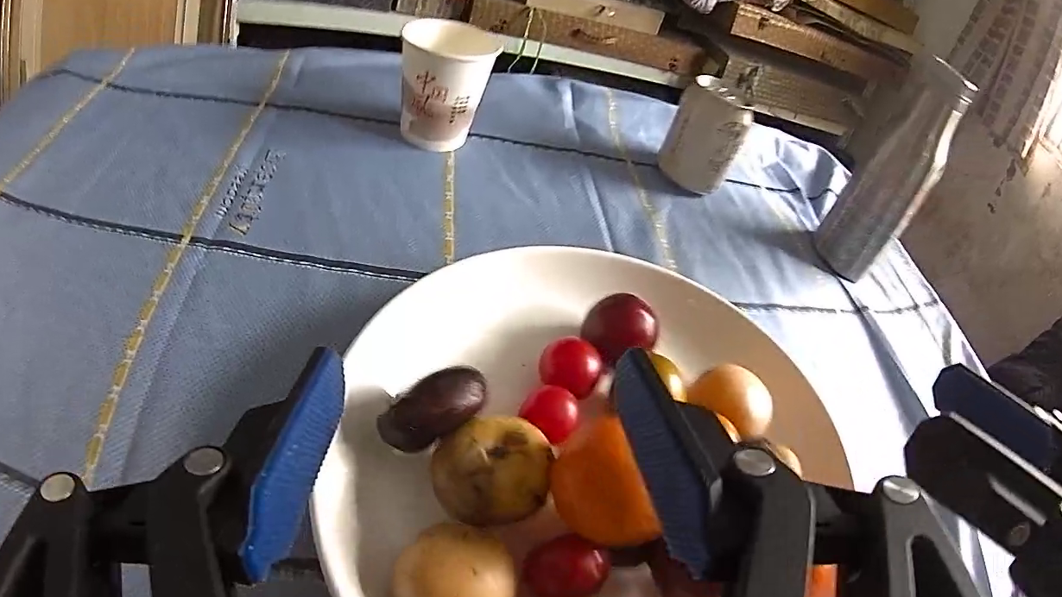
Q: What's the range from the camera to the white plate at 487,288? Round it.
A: 26 centimeters.
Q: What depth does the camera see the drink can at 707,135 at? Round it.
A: 40 centimeters.
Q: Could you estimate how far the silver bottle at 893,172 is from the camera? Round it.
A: 34 centimeters.
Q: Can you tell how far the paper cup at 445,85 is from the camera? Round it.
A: 36 centimeters.
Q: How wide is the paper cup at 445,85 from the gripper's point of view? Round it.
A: 6 centimeters.
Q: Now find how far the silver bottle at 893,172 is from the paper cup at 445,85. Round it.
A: 37 centimeters.
